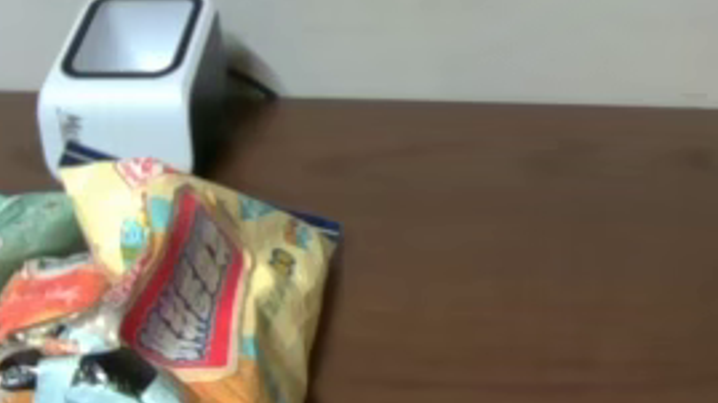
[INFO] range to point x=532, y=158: 0.52 metres
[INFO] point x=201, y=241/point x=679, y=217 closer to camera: Point x=201, y=241
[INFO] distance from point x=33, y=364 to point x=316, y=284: 0.14 metres
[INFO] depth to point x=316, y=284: 0.39 metres
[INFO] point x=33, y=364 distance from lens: 0.28 metres
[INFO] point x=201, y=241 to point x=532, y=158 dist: 0.25 metres
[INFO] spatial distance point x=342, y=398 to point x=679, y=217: 0.22 metres
